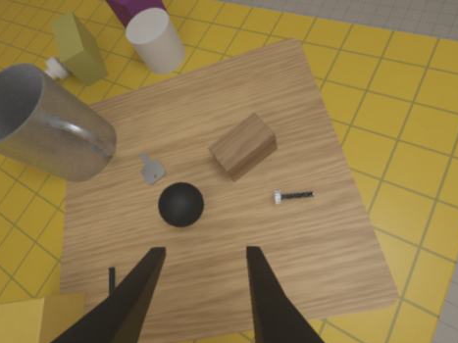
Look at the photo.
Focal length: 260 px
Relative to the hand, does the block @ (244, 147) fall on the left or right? The lateral correction needed for the block @ (244, 147) is to the right.
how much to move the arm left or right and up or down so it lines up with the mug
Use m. Getting the TCP in line with the mug takes 0.155 meters left and 0.043 meters up.
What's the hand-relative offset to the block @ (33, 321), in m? Seen from the gripper's frame, the fingertips reach the block @ (33, 321) by moving 0.148 meters left, 0.106 meters down and 0.067 meters forward.
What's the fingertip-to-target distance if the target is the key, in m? The gap from the gripper tips to the key is around 0.188 meters.
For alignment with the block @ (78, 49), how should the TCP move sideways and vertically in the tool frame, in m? Pointing the fingers straight at the block @ (78, 49) calls for a shift of 0.175 meters left and 0.129 meters up.
